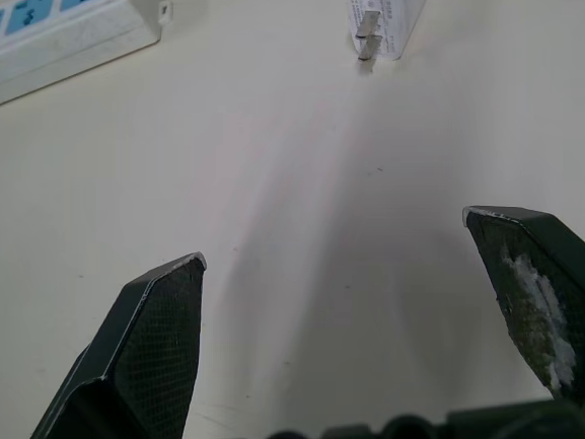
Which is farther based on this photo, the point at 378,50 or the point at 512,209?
the point at 378,50

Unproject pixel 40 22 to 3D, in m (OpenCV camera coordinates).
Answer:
(-0.136, -0.106, 0.217)

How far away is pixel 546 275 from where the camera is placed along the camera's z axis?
6.6 centimetres

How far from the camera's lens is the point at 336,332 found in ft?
0.43

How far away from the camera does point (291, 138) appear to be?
6.86 inches

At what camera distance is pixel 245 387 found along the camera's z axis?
0.13 metres

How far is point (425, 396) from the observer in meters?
0.11

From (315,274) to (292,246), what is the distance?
15 millimetres

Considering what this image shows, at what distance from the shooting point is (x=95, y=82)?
0.22 m

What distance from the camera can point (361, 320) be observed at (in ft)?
0.42

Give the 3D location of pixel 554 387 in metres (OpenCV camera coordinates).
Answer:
(0.046, 0.029, 0.068)

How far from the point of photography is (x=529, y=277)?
0.07 metres

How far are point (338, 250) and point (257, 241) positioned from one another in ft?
0.10

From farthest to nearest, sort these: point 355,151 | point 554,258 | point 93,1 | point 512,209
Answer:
point 93,1 → point 355,151 → point 512,209 → point 554,258

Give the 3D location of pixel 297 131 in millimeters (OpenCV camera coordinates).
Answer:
(2, -38, 175)

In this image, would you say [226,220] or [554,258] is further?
[226,220]

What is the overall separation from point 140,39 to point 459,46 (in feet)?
0.55

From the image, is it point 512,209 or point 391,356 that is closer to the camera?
point 512,209

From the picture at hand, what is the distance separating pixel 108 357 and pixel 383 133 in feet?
0.43

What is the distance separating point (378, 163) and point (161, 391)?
11.5cm

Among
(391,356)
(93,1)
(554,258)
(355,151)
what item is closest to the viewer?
(554,258)

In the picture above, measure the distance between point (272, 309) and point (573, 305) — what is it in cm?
9.7

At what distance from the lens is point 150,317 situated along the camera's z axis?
0.234 ft
